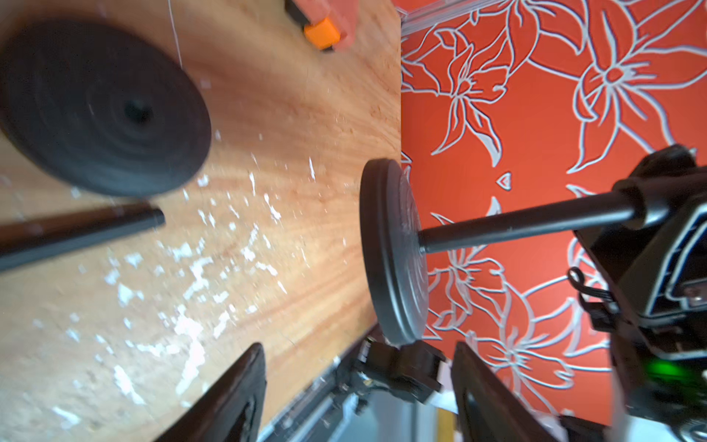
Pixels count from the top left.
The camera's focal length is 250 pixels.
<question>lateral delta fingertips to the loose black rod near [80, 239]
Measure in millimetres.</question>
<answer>left: 171</answer>
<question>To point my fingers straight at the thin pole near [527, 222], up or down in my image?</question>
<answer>up</answer>
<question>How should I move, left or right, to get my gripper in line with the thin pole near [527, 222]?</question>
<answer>right</answer>
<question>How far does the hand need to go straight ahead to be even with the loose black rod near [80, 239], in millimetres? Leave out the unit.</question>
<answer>67</answer>
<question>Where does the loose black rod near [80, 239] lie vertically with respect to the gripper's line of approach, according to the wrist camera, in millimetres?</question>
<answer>up: 6</answer>
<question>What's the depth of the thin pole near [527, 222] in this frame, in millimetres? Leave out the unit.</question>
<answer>140</answer>
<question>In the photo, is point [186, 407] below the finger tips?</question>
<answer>yes</answer>
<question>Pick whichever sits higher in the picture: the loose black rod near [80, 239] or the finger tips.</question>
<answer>the loose black rod near [80, 239]</answer>
